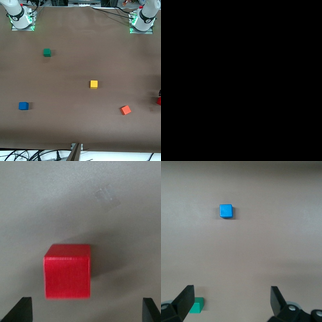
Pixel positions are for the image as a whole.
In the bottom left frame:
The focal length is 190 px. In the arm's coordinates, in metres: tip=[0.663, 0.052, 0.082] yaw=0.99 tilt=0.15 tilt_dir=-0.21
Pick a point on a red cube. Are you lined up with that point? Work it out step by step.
Red cube: pixel (66, 270)
Spot straight below the gripper: (88, 280)
Gap right in the picture ≈ -0.022 m
Gap up in the picture ≈ 0.011 m
Picture right, in the arm's axes = (cos(yaw), sin(yaw)) = (cos(0.99), sin(0.99)) = (0.549, 0.836)
Picture up, in the arm's axes = (-sin(yaw), cos(yaw)) = (-0.836, 0.549)
Move = gap right × picture right + gap up × picture up = -0.022 × (0.549, 0.836) + 0.011 × (-0.836, 0.549) = (-0.021, -0.012) m
Target = tip + move = (0.663, 0.052) + (-0.021, -0.012) = (0.642, 0.040) m
Distance to move = √((-0.021)² + (-0.012)²) = 0.024 m
Lined up (within 0.02 m)? 0.024 ≥ 0.02, so no
